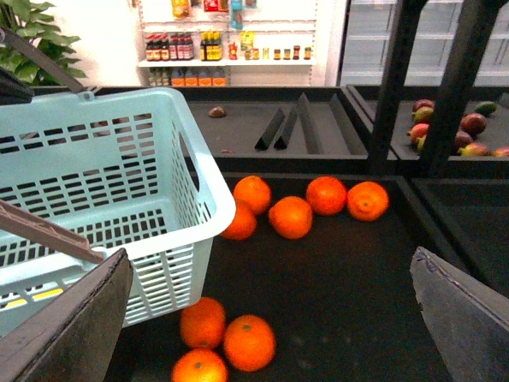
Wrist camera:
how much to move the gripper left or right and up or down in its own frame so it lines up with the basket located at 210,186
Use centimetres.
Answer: 3.4 centimeters left and 10.9 centimeters down
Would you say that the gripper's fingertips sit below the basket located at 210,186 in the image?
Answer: yes
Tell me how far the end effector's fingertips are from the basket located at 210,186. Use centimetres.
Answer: around 24.9 centimeters
